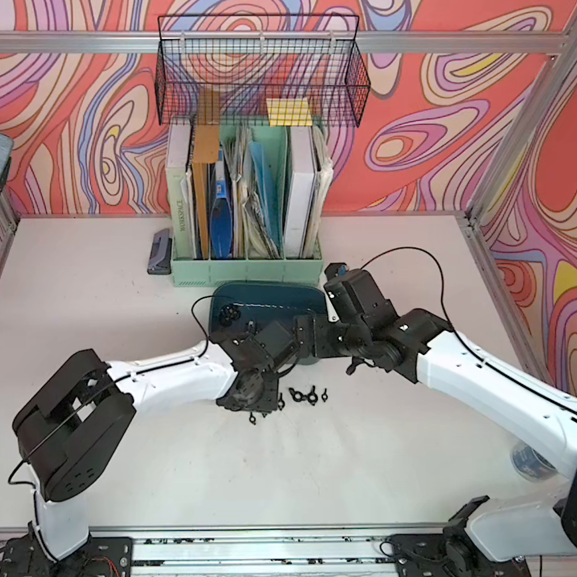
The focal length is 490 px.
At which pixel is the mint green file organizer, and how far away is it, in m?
(251, 217), 0.965 m
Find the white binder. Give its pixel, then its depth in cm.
(300, 168), 93.8 cm
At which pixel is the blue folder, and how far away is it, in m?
(221, 223), 1.023 m
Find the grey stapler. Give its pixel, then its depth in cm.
(160, 262), 108.4 cm
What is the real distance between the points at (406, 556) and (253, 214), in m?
0.624
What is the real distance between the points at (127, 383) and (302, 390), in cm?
50.7
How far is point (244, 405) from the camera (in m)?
0.763
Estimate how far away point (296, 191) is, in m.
0.970
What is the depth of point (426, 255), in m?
0.714
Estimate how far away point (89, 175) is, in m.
1.171
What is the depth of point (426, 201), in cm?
125.1
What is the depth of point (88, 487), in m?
0.500
